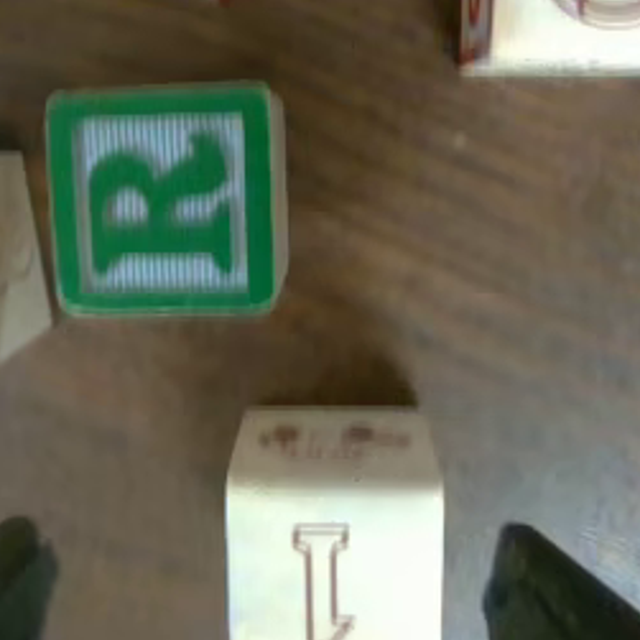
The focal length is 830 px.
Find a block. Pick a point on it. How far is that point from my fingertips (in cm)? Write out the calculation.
Where the fingertips would meet: pixel (261, 563), depth: about 9.5 cm
Block: pixel (335, 490), depth: about 11.3 cm
Forward = object depth - fingertip depth = 11.3 - 9.5 = 1.8 cm
Right of the fingertips: about 1.0 cm
Down from the fingertips: about -0.3 cm
Distance = sqrt(forward^2 + right^2 + down^2) = sqrt(1.8^2 + 1.0^2 + (-0.3)^2) = 2.1 cm
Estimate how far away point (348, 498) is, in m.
0.112
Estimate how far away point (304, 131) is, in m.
0.138
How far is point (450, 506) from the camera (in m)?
0.145
